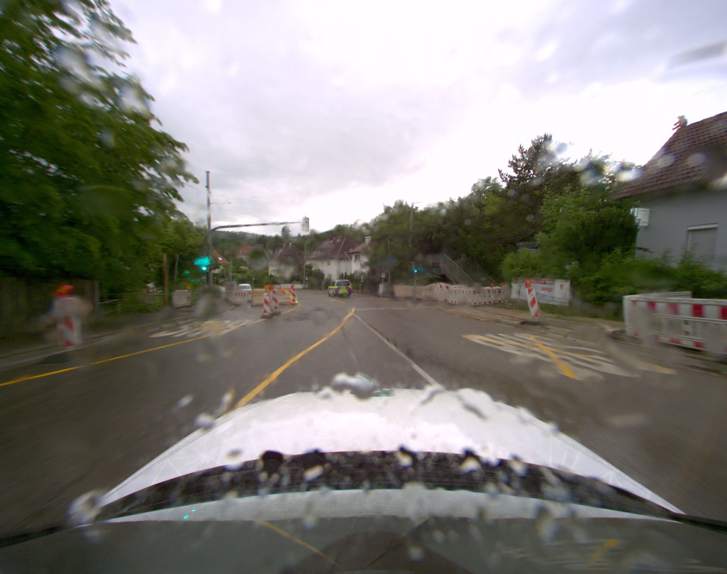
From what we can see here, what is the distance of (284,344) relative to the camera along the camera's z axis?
23.6 feet

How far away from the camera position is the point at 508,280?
1527 centimetres

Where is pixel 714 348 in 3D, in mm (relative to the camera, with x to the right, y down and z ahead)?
(6429, 1152, 5052)

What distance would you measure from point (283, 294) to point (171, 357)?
16.1 m

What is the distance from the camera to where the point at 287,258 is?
260 feet

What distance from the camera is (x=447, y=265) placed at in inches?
980

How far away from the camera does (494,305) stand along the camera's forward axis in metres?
16.8

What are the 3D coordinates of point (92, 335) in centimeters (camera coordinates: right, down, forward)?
(-614, 111, 605)

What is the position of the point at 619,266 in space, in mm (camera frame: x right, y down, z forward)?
(9802, -743, 10606)

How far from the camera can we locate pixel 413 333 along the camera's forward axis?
8.66 m

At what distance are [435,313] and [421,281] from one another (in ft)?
41.7

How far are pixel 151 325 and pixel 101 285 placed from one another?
2.98 meters

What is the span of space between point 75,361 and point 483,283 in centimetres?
2360

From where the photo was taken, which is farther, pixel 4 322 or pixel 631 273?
pixel 631 273

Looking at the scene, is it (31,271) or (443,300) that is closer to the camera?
(31,271)

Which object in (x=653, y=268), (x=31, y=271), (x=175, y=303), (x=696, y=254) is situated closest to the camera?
(x=31, y=271)

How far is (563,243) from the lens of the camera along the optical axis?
13.0 meters

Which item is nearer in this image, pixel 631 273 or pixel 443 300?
pixel 631 273

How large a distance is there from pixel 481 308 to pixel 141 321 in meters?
15.9

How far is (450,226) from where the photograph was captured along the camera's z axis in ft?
94.7

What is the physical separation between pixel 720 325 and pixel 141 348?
12541 mm

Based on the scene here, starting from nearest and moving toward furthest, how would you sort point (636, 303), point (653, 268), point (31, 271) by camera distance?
point (636, 303)
point (31, 271)
point (653, 268)

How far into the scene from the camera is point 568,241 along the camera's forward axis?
12758 millimetres
